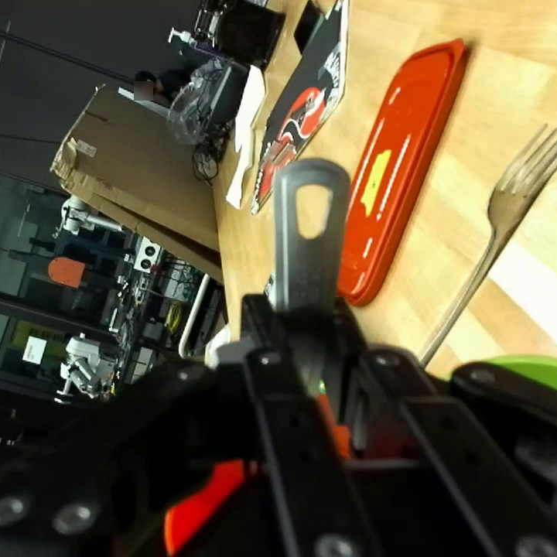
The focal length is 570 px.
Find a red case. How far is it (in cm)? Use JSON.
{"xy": [418, 103], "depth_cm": 48.8}
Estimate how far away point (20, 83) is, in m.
4.622
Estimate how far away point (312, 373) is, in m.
0.163
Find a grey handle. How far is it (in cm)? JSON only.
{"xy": [308, 256], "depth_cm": 14.8}
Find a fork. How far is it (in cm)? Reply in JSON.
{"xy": [531, 169], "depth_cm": 34.1}
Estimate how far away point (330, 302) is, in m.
0.154
